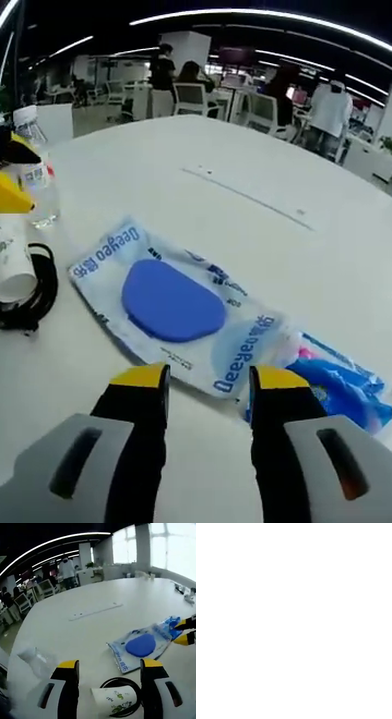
- the depth at the point at (71,557), in meters?
- I'd estimate 4.186 m.
- Is the point at (134,620) more remote from the camera than the point at (174,653)? (yes/no)
- Yes
- How far from the camera would you say the point at (125,638) is, in meters?
- Roughly 0.278 m from the viewpoint.
- Where along the depth axis is the point at (139,641), counting from the camera, in meters?
- I'd estimate 0.254 m.
